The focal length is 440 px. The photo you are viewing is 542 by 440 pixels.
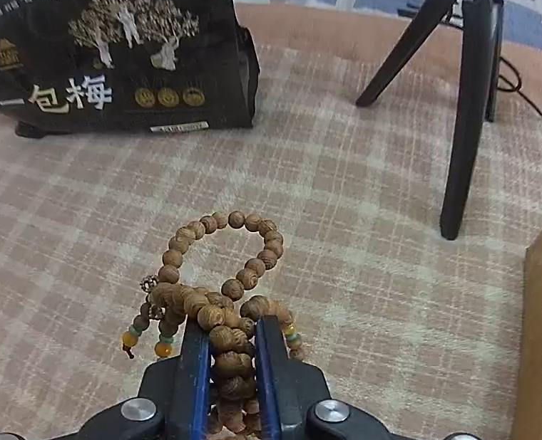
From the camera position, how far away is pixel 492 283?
0.848 ft

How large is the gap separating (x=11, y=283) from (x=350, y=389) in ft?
0.79

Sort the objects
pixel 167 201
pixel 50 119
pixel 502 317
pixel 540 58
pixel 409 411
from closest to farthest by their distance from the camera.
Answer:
pixel 409 411
pixel 502 317
pixel 167 201
pixel 50 119
pixel 540 58

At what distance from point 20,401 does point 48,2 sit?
272mm

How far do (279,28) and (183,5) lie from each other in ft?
0.60

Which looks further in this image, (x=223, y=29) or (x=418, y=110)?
(x=418, y=110)

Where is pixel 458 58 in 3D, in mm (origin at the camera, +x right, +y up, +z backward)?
(189, 157, -386)

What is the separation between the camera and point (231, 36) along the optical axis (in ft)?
0.89

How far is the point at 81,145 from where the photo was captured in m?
0.34

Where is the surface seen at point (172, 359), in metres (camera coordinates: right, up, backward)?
(-0.023, -0.034, -0.100)

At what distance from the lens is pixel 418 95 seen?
35.8cm

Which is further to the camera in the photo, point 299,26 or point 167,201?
point 299,26

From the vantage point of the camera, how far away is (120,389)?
23.3 centimetres

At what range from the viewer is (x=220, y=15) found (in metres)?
0.26

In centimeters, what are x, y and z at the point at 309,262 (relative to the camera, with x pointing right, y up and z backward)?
(2.5, -2.7, -27.5)

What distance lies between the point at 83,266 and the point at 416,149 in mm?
259

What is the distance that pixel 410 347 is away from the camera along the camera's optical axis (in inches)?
9.45

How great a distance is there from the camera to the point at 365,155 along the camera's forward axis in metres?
0.32

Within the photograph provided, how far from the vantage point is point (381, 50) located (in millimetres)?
393

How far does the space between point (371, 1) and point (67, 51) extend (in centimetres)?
36.6

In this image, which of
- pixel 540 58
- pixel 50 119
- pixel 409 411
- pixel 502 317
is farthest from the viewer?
pixel 540 58

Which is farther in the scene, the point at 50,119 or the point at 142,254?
the point at 50,119

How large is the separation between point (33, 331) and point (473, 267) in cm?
29.3
